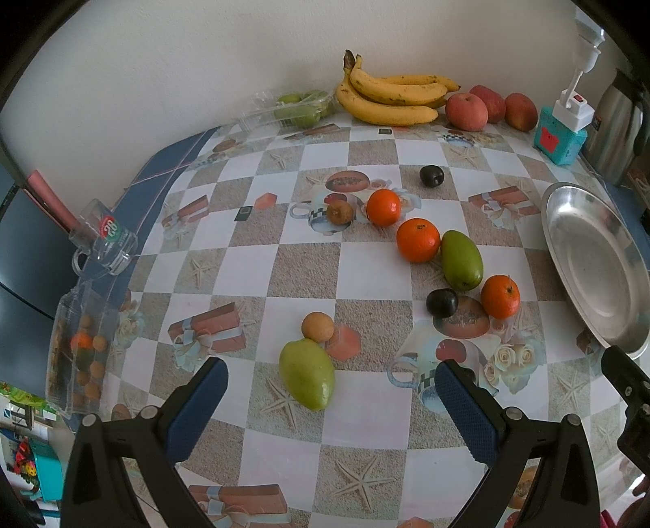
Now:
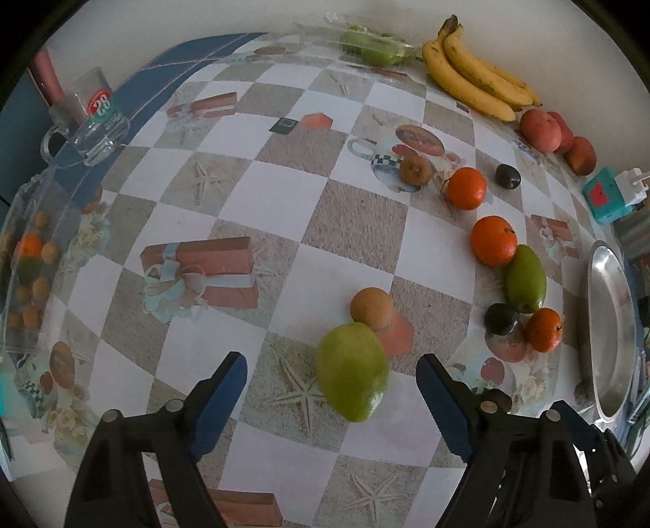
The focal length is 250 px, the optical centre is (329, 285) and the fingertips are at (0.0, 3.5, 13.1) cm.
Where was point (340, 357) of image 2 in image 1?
[287, 364]
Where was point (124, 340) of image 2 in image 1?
[166, 390]
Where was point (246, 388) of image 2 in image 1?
[247, 404]
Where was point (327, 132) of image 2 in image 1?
[274, 207]
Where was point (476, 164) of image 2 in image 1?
[401, 179]
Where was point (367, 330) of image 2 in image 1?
[309, 341]
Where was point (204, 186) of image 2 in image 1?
[199, 275]
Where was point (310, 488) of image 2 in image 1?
[305, 477]
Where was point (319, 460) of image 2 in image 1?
[307, 451]
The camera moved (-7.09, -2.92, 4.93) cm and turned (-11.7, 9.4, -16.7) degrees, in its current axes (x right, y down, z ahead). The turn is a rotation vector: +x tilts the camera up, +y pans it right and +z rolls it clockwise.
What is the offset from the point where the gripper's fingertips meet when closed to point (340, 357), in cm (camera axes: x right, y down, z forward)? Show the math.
In image 1: (287, 364)
Lens distortion: small
With the camera's turn undone = (287, 364) rotated by (11.7, -9.4, 16.7) degrees = (232, 292)
Parallax in x = 232 - 340 = -108 px
Pixels from centre = 232 - 329 = -97 px
Depth = (focal length * move right - pixels from centre * move ahead) / parallax = (250 * (-7.09) - (-97) * 4.93) / (-108) = (-1772.5 - (-478.21)) / (-108) = -1294.29 / (-108) = 12.0 cm
Right of the camera = (x - centre x) * depth / focal length = (340 - 329) * 12.0 / 250 = 0.5 cm
Down from the camera = (y - centre y) * depth / focal length = (357 - 285) * 12.0 / 250 = 3.5 cm
From the fingertips = (right, down, depth) - fingertips = (0.5, 3.5, 12.0) - (0.0, 3.5, 13.1) = (0.5, 0.0, -1.1) cm
Is that point where the fingertips would close? yes
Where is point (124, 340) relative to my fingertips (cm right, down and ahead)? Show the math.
In image 1: (166, 390)
Lens distortion: significant, but it mostly cancels in the depth
With the camera's turn undone = (166, 390) rotated by (11.7, -9.4, 16.7) degrees = (91, 284)
Parallax in y = 284 - 340 = -56 px
Pixels from centre = 284 - 285 = -1 px
Depth = (focal length * move down - pixels from centre * move ahead) / parallax = (250 * (-2.92) - (-1) * 4.93) / (-56) = (-730 - (-4.93)) / (-56) = -725.07 / (-56) = 12.9 cm
Right of the camera ~ -14.4 cm
Down from the camera ~ 3.9 cm
From the fingertips = (right, down, depth) - fingertips = (-14.4, 3.9, 12.9) - (0.0, 3.5, 13.1) = (-14.4, 0.4, -0.2) cm
Is that point where the fingertips would close? no
